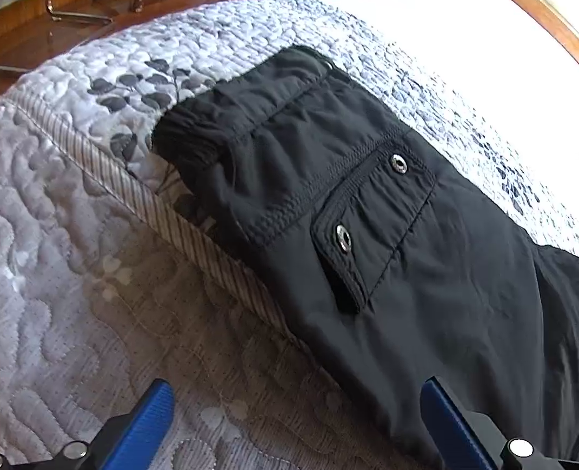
What's the as-the-crow-flies distance from the surface at (441, 257) to the grey quilted bed @ (26, 243) in mm? Answer: 250mm.
So how far away from us is the surface at (461, 113) in this picture in mm? Answer: 500mm.
From this vantage point, how far off is the surface at (108, 129) in mm? Answer: 208mm.
So how far away from us is the grey quilted bed @ (26, 243) in this picture in mm? Answer: 151mm.
camera to the surface at (50, 226) longer than camera to the surface at (201, 48)? True or false? Answer: False.
What's the spatial distance between the surface at (201, 48) and the surface at (50, 226) in mm? Answer: 246mm.
Tell me the distance from the viewpoint to the surface at (441, 257). (in mm) Answer: 186mm.
Does the surface at (367, 204) fall at a range of less than 80mm from the camera? True or false? Answer: False.
